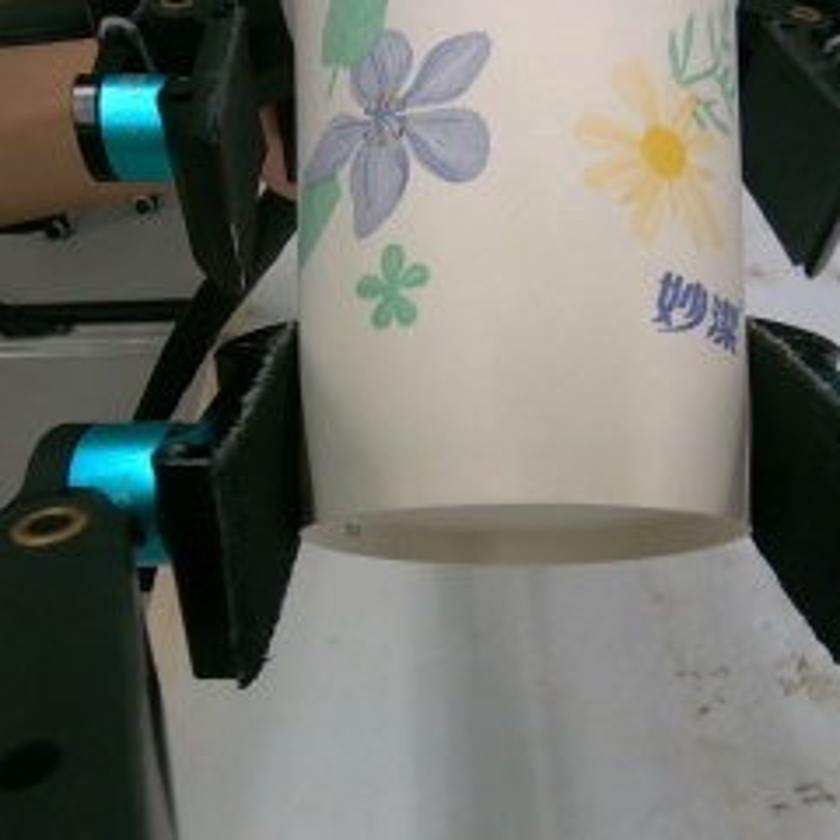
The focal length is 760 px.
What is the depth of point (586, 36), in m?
0.073
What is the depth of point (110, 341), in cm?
145.5
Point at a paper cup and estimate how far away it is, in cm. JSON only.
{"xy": [523, 323], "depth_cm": 7.0}
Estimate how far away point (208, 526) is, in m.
0.071
